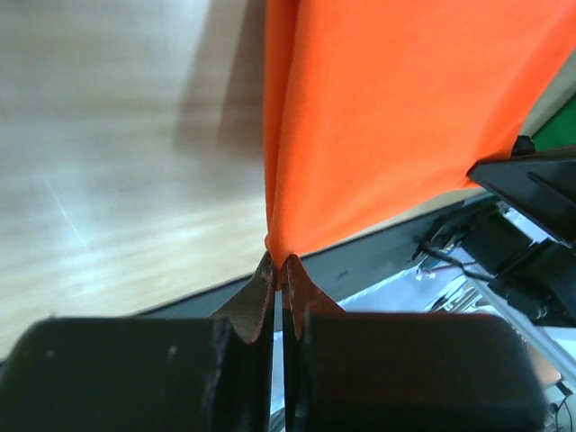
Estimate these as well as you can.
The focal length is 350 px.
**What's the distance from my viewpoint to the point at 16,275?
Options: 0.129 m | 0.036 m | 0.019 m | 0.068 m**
0.129 m

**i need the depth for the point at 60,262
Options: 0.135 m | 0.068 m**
0.135 m

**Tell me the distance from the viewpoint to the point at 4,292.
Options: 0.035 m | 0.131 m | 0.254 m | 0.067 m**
0.131 m

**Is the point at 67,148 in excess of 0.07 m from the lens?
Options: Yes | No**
Yes

